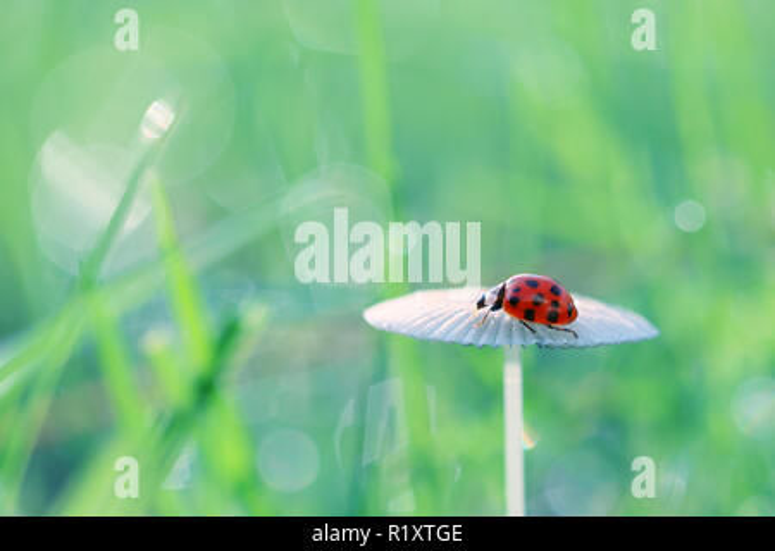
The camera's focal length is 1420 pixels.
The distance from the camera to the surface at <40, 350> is five inches.
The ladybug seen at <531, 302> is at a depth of four inches.
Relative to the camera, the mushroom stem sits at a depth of four inches.
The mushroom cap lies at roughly four inches from the camera.
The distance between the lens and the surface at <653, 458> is six inches.
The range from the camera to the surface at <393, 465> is five inches.
